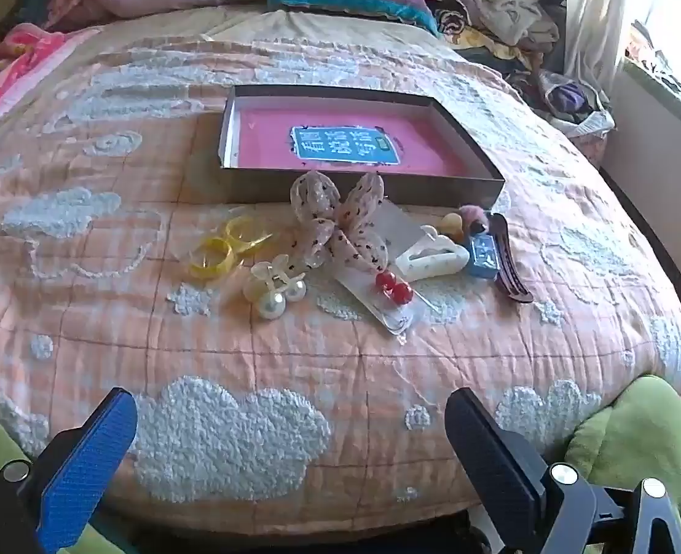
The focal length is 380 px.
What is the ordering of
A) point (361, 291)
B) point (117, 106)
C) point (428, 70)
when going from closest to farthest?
1. point (361, 291)
2. point (117, 106)
3. point (428, 70)

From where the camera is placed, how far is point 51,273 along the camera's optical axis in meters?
0.259

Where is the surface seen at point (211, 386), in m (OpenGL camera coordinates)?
(-0.086, -0.074, -0.237)

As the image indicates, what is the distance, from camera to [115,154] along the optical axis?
14.89 inches

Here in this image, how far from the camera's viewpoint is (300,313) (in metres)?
0.286

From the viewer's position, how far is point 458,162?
46.5 cm

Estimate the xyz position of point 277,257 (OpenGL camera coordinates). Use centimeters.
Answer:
(-4.8, 1.5, -28.7)

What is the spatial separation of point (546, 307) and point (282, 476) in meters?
0.283

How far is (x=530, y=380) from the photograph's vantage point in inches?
11.35

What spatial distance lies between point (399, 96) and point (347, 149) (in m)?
0.164

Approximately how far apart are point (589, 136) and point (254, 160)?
1.556 metres

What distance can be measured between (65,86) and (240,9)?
2.665ft

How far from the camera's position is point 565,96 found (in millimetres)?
1316

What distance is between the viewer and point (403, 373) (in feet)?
0.881

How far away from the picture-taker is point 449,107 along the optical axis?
0.613 metres

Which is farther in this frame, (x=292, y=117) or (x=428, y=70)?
(x=428, y=70)

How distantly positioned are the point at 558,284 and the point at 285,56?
2.103 ft

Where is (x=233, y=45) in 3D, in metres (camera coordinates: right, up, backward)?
(-0.206, 0.487, -0.660)

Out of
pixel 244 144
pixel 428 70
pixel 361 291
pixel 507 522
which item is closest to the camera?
pixel 507 522

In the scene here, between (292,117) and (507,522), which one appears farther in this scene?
(292,117)

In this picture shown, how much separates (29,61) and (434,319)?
3.477 ft

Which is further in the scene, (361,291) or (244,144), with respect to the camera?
(244,144)

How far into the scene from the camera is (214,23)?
0.898 metres
